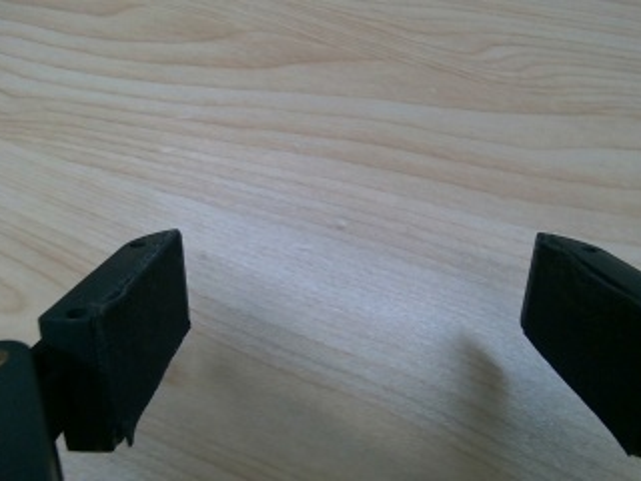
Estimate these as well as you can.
<question>Camera distance of the spot at pixel (157, 195)?</question>
<answer>Approximately 136 millimetres.</answer>
<question>Tell me the distance between the camera and the spot at pixel (609, 307).</question>
<answer>Approximately 72 millimetres.</answer>
<question>What's the distance from my viewpoint to the spot at pixel (335, 433)?</question>
<answer>Approximately 101 millimetres.</answer>
<question>Is the separation between the spot at pixel (21, 71) and the camera under 70 millimetres?</question>
<answer>No.</answer>
<question>Of the spot at pixel (517, 363) and the spot at pixel (535, 61), which has the smaller depth?</question>
<answer>The spot at pixel (517, 363).</answer>
<question>camera to the spot at pixel (241, 117) distance pls</question>
<answer>Approximately 153 millimetres.</answer>
